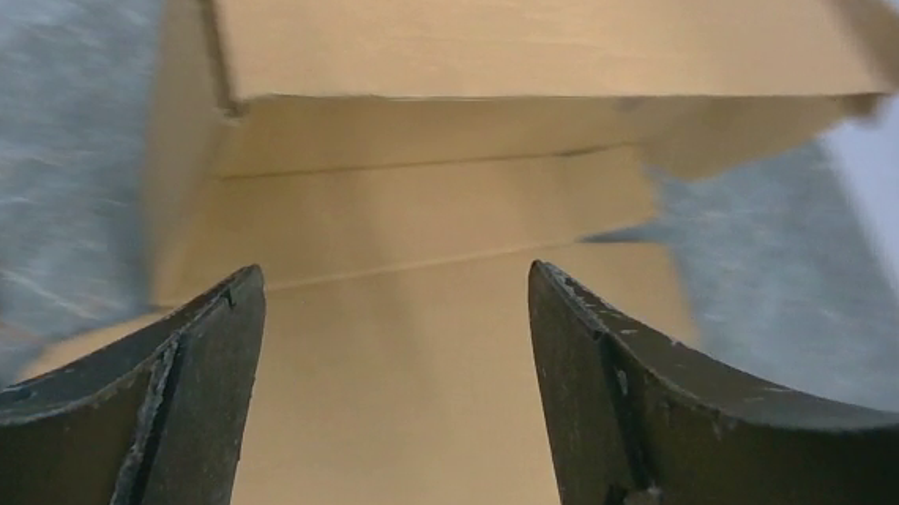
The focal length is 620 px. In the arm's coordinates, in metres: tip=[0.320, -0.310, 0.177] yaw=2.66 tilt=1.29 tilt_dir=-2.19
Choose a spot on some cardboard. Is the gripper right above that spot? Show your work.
Cardboard: pixel (396, 463)
Going straight down, the gripper lands at: (248, 367)
Offset right in the picture ~ 0.076 m
Offset up in the picture ~ -0.042 m
Picture right, in the arm's axes = (cos(yaw), sin(yaw)) = (cos(2.66), sin(2.66)) = (-0.886, 0.463)
Picture up, in the arm's axes = (-sin(yaw), cos(yaw)) = (-0.463, -0.886)
Move = offset right * picture right + offset up * picture up = 0.076 * (-0.886, 0.463) + (-0.042) * (-0.463, -0.886) = (-0.048, 0.072) m
New position = tip + move = (0.320, -0.310) + (-0.048, 0.072) = (0.272, -0.238) m
Length of the move = sqrt((-0.048)**2 + 0.072**2) = 0.087 m
Lined up (within 0.02 m)? 0.087 >= 0.02, so no
